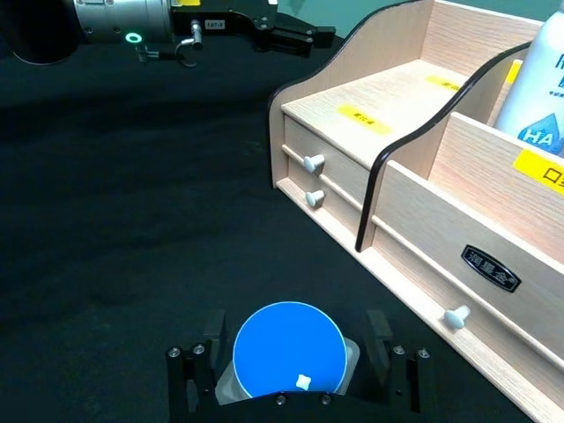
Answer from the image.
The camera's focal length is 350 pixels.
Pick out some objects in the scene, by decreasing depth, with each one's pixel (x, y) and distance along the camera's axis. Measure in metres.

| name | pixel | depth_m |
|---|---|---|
| wooden desktop organizer | [391, 147] | 0.212 |
| white blue bottle | [532, 111] | 0.197 |

